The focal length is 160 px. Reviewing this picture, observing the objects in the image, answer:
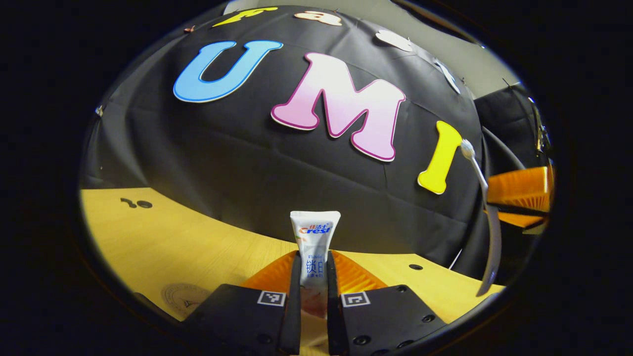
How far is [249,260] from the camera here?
27.6 cm

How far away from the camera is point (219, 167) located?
367 millimetres

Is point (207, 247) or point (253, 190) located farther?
point (253, 190)

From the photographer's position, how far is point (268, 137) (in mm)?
363

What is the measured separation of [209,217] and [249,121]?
0.357m

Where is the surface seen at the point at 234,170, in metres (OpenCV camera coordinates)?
(-0.214, -0.033, 0.375)

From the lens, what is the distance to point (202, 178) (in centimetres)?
36.8

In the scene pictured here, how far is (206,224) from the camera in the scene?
14.17 inches

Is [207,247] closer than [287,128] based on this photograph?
Yes

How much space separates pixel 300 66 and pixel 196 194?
0.525 metres

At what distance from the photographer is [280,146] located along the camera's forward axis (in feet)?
1.227

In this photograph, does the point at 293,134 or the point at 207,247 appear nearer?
the point at 207,247

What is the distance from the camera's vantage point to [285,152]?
380mm

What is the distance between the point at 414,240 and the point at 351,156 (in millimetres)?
469

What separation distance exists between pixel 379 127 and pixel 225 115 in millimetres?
420

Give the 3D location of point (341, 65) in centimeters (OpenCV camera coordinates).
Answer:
(7.8, -39.7, 35.0)

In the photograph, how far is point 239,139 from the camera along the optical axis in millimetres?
352
